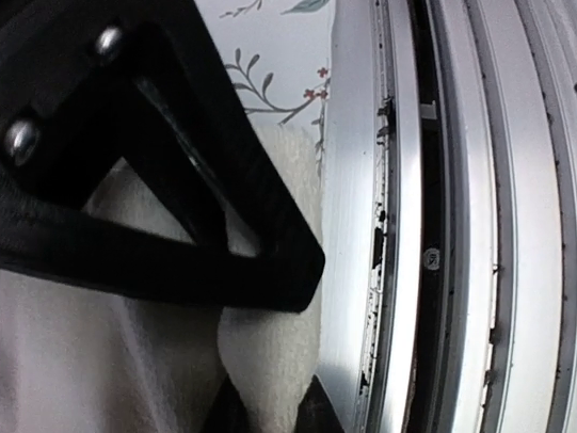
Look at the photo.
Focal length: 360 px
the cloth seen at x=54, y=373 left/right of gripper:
left
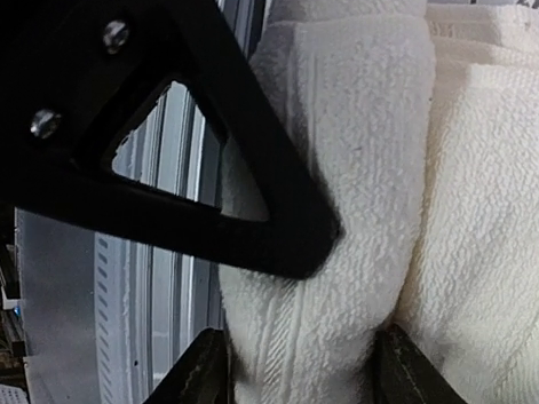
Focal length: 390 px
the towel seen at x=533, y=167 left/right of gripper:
right
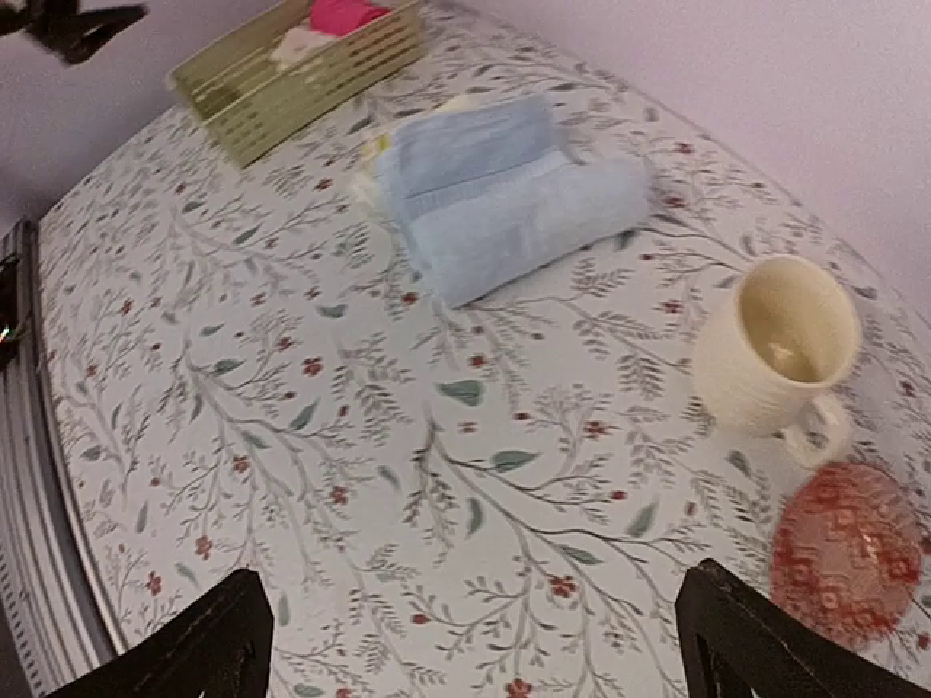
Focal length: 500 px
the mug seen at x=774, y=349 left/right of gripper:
right
